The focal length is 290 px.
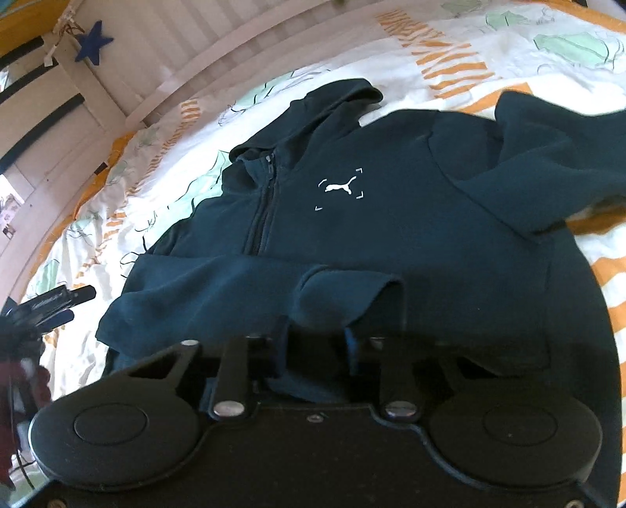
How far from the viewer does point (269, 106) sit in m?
0.489

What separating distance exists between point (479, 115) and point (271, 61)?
902mm

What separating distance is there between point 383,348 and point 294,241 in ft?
0.514

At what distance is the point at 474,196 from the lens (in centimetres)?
15.2

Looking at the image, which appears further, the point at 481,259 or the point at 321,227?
the point at 321,227

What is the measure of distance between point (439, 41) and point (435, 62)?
0.144 metres

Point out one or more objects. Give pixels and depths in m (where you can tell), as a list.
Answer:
- patterned bedspread (509, 51): 0.269 m
- small white cat logo (339, 187): 0.247 m
- dark navy zip hoodie (391, 235): 0.181 m
- blue star (94, 43)

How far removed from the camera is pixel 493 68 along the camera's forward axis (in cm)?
26.6

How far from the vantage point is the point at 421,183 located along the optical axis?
198 mm

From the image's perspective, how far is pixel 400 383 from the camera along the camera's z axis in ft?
0.215

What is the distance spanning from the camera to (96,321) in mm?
350

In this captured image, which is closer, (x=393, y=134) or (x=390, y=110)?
(x=393, y=134)

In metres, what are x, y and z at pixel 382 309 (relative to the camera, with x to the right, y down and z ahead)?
(0.030, 0.025, 0.130)

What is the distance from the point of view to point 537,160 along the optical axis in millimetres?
113

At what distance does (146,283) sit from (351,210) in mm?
227

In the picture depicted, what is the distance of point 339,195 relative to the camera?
24.1cm

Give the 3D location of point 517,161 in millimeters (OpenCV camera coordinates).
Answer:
(109, -51, 124)

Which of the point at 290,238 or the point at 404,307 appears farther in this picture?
the point at 290,238
